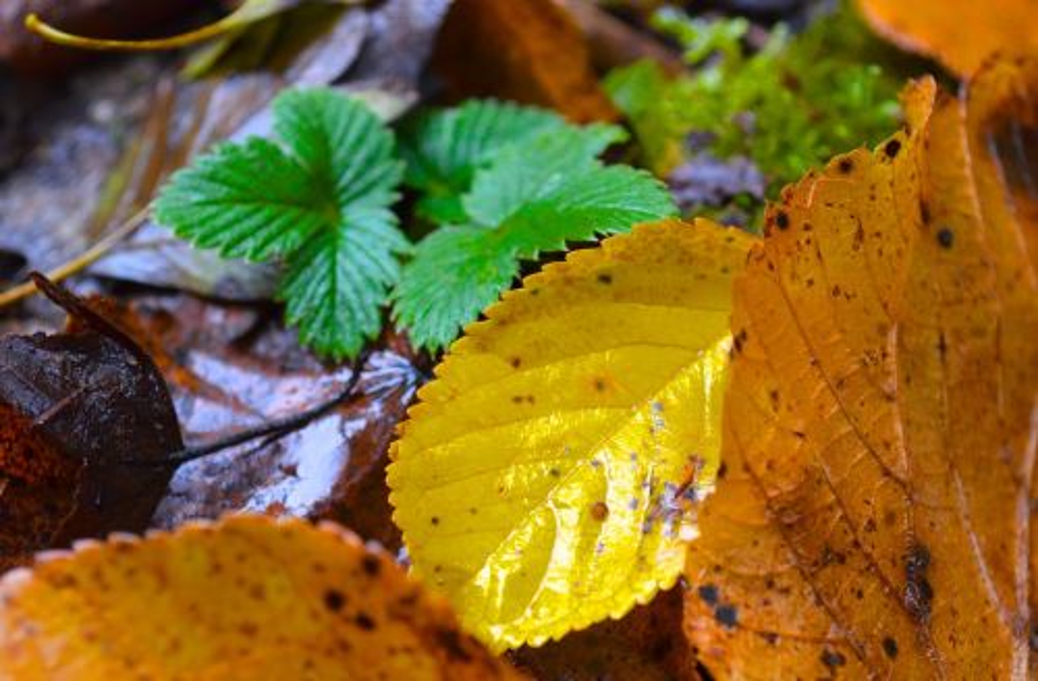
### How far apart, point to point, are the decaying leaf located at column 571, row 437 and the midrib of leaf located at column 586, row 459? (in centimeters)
0.3

